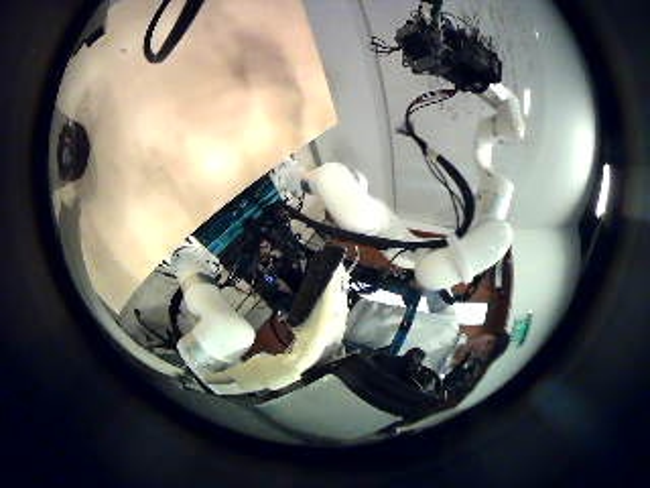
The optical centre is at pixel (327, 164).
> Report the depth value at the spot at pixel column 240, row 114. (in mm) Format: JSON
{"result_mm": 393}
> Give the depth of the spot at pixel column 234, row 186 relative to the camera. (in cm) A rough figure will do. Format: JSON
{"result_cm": 39}
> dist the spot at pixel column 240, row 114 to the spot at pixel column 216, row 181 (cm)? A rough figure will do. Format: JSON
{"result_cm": 20}
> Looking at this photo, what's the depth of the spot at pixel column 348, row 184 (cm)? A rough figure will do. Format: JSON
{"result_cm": 36}
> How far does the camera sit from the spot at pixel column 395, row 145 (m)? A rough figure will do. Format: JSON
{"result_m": 1.15}
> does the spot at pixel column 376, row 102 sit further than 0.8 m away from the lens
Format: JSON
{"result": true}
